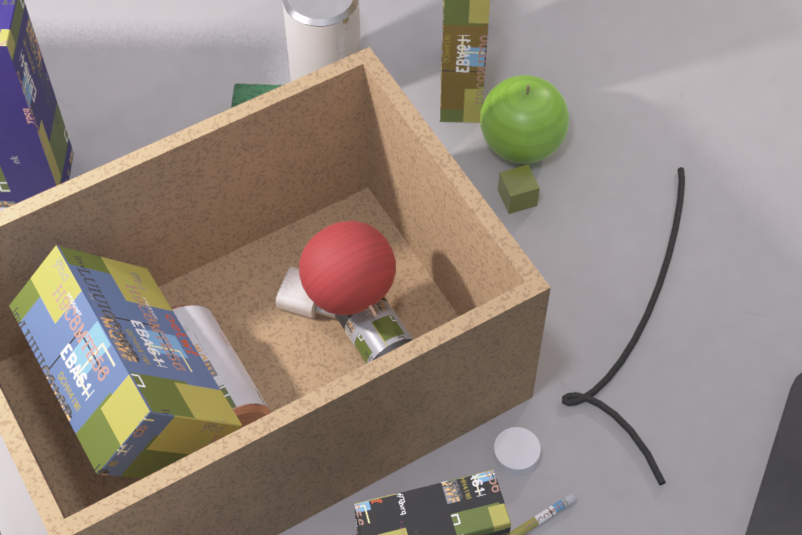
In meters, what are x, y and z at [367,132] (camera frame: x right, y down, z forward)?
(-0.028, -0.113, 1.193)

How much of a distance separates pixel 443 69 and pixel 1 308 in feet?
1.394

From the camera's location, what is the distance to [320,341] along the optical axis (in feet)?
3.867

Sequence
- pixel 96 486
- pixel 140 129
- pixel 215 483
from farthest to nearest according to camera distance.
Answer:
pixel 140 129, pixel 96 486, pixel 215 483

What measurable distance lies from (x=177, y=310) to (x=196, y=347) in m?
0.037

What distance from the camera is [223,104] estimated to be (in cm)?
131.7

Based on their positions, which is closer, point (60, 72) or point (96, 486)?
point (96, 486)

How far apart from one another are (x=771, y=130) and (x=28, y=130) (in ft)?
2.153

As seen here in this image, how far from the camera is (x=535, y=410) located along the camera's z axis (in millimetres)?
1148

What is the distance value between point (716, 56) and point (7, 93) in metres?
0.652

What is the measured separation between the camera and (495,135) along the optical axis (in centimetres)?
123.8

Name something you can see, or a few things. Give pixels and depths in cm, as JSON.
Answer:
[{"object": "box", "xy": [120, 364], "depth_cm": 98.0}, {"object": "cap", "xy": [516, 451], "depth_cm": 111.5}]

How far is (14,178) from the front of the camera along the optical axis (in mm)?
1217

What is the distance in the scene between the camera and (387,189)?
121.3 centimetres

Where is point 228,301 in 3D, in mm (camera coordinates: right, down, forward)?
(-145, 29, 1200)

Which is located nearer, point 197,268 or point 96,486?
point 96,486

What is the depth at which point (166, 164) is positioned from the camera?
1.087m

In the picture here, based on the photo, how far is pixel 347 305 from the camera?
3.604 ft
